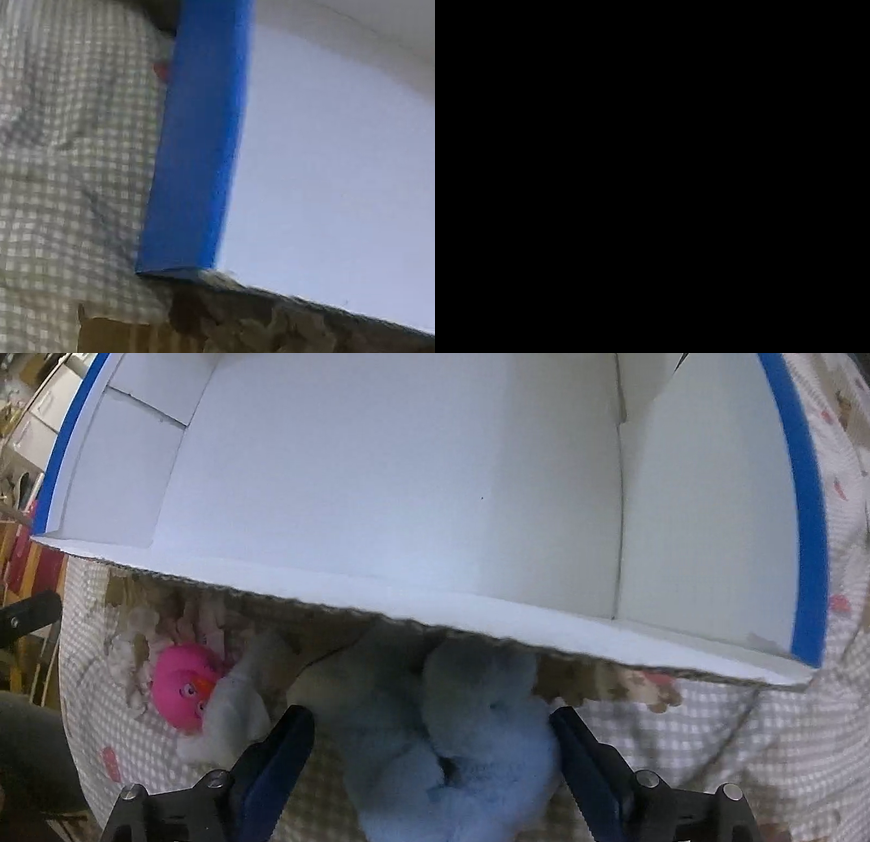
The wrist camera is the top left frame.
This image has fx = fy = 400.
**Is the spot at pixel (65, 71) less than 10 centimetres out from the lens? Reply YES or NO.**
NO.

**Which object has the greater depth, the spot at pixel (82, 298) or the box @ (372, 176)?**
The box @ (372, 176).

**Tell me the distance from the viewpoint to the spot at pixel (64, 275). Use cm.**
16.6 centimetres.

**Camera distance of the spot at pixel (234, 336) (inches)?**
7.2 inches.

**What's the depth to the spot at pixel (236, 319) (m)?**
0.188 metres.

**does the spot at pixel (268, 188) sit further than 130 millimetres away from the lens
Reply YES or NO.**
YES.

